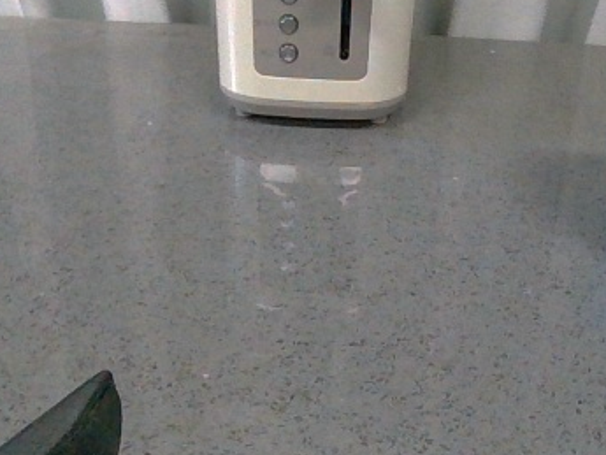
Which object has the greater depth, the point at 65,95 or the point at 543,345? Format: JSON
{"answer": "point at 65,95"}
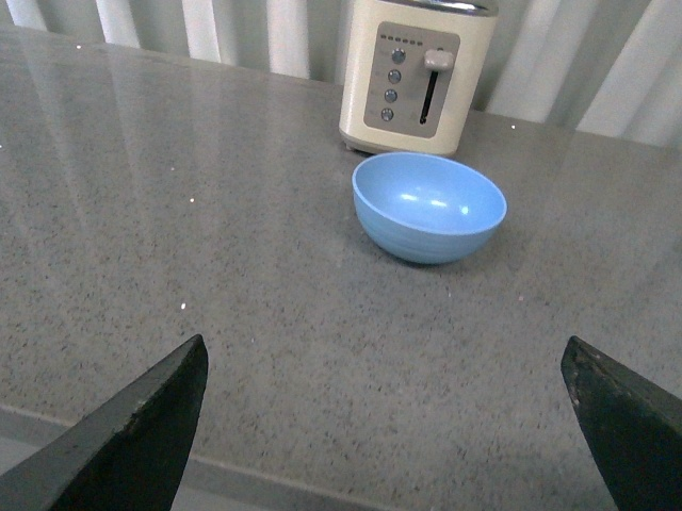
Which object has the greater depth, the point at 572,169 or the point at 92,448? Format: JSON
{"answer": "point at 572,169"}
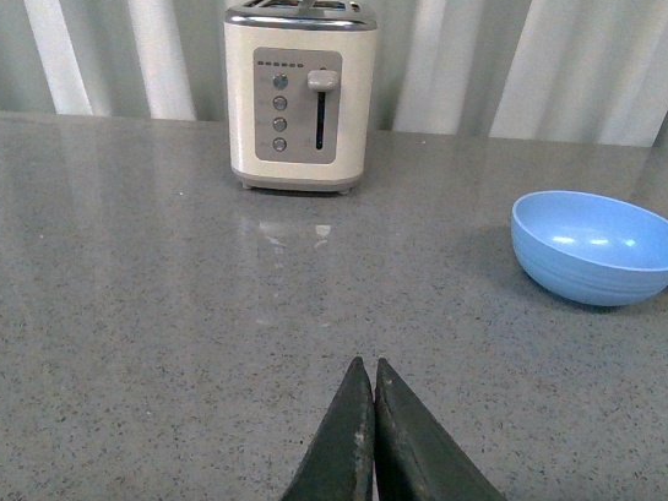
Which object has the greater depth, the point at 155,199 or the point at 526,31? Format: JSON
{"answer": "point at 526,31"}
